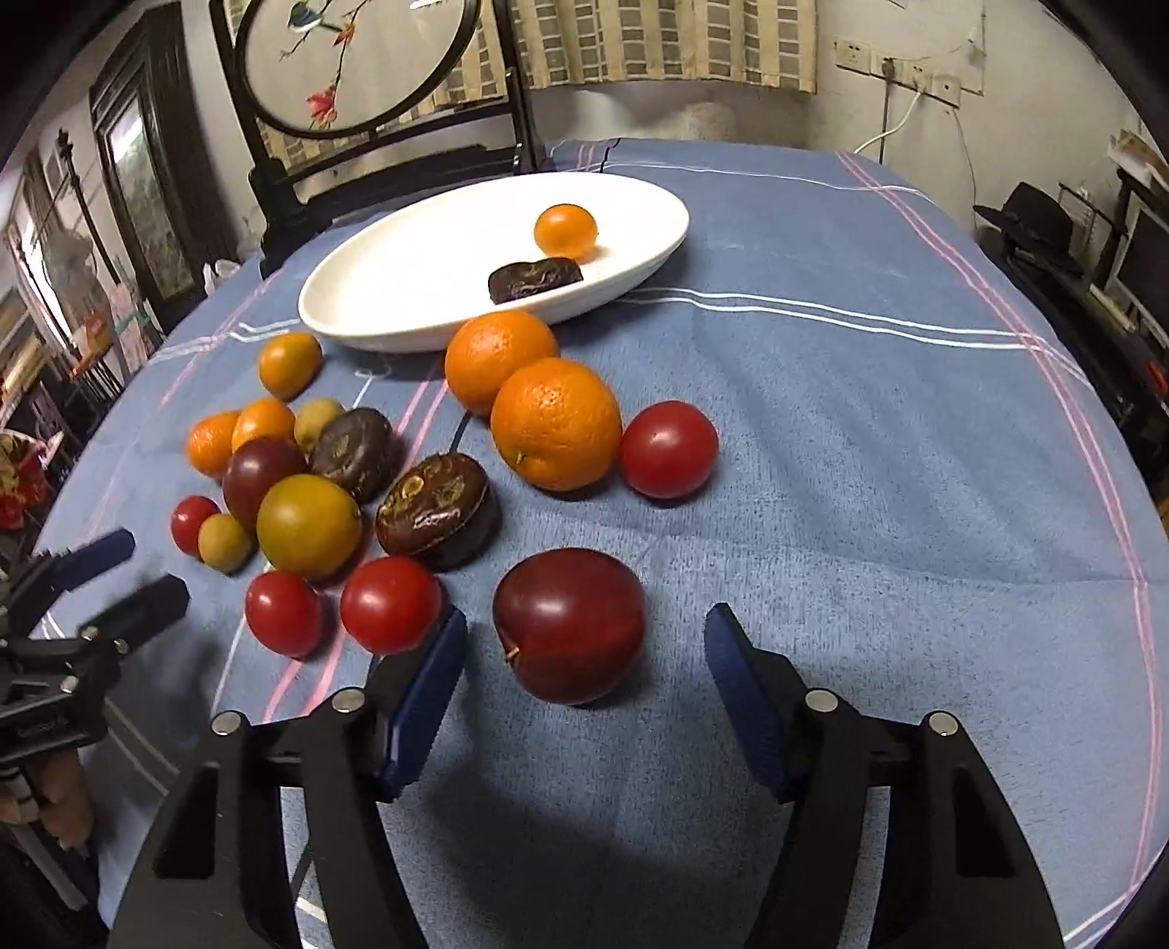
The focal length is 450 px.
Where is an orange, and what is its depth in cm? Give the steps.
Location: (554, 417)
Opposite edges: (495, 404), (618, 445)
Size in pixels = √((618 − 495)² + (445 − 404)²) = 130 px
True size ≈ 4.0 cm
Depth = focal length × true size ÷ size in pixels = 450 × 4.0 ÷ 130 = 13.8 cm
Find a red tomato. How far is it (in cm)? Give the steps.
Location: (667, 452)
Opposite edges: (653, 498), (684, 403)
Size in pixels = √((684 − 653)² + (498 − 403)²) = 100 px
True size ≈ 3.1 cm
Depth = focal length × true size ÷ size in pixels = 450 × 3.1 ÷ 100 = 13.9 cm
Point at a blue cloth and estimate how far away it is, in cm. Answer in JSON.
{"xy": [927, 515], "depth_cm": 12.7}
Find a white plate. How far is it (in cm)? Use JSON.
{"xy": [403, 281], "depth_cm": 27.0}
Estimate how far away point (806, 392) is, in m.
0.17
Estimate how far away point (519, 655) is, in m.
0.10
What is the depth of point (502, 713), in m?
0.11
